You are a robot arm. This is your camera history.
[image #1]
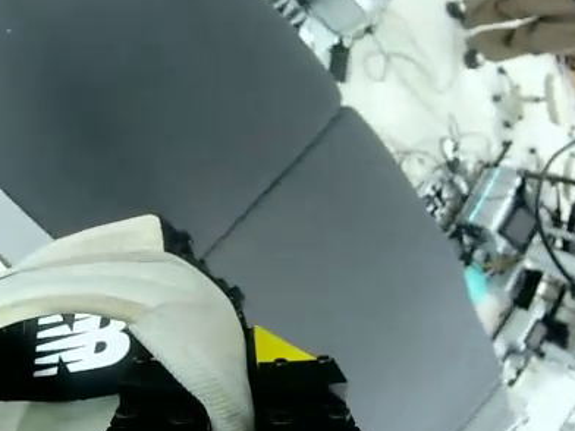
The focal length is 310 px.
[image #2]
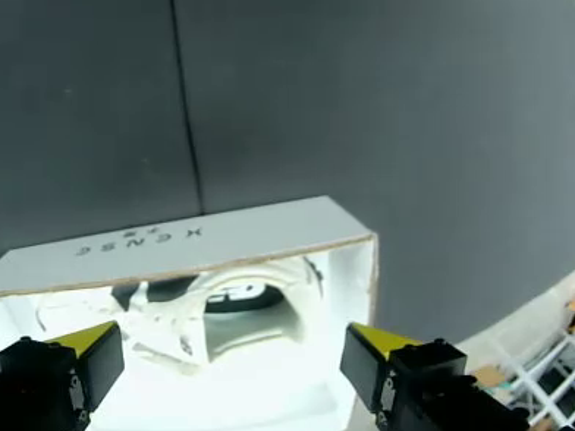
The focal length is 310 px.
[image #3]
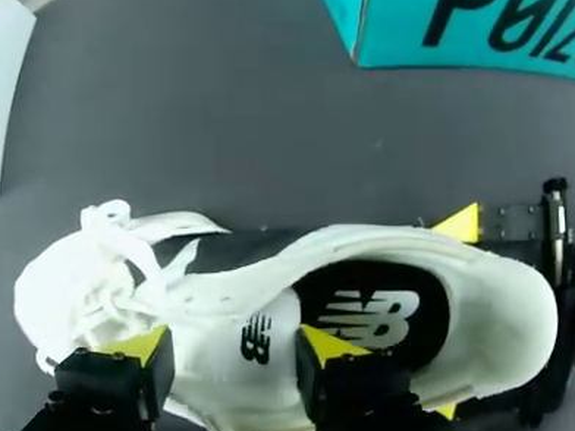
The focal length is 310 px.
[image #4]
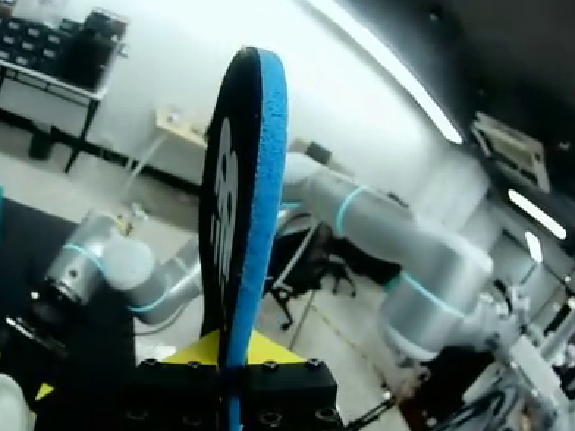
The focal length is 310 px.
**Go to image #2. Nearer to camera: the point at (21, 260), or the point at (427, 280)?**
Pretty sure it's the point at (21, 260).

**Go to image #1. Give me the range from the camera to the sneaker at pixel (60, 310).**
6.9 cm, roughly.

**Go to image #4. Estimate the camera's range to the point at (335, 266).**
It's roughly 368.2 cm from the lens.

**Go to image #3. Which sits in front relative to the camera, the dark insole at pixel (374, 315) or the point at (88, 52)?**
I'd say the dark insole at pixel (374, 315).

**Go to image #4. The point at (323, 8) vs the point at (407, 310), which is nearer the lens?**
The point at (407, 310) is closer to the camera.

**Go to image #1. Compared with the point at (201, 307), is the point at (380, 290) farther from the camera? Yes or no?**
yes

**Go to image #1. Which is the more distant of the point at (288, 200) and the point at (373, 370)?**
Probably the point at (373, 370).

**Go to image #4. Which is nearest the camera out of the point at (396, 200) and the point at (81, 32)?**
The point at (81, 32) is nearer.

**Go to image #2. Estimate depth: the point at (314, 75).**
Around 27.6 cm.

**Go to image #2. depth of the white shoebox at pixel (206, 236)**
Roughly 25.3 cm.

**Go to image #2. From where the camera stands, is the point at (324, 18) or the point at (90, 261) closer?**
The point at (90, 261) is nearer.

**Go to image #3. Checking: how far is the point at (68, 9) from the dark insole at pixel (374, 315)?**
47.4 cm or so.

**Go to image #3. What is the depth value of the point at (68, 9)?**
26.4 cm from the camera.

